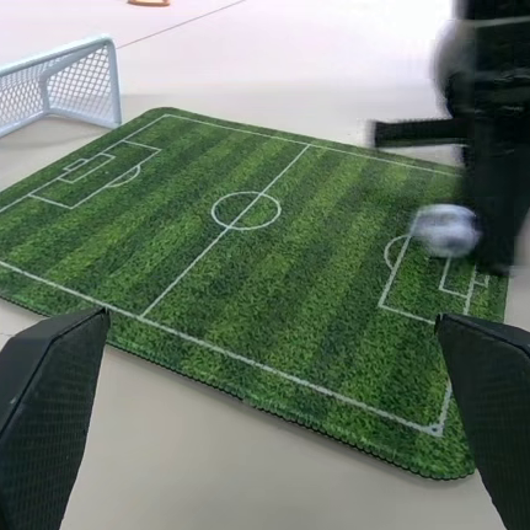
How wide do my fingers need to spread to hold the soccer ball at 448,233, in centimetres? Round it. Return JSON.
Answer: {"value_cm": 3}
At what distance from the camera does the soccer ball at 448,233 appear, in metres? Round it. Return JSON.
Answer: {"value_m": 0.21}
